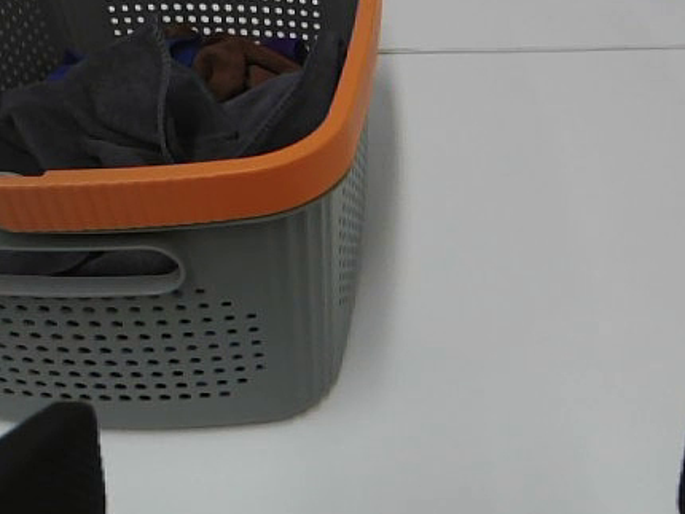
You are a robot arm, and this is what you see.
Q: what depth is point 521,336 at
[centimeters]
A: 49.1 cm
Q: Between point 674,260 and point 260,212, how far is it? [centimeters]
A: 34.0 cm
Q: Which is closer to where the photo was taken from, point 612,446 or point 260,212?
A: point 260,212
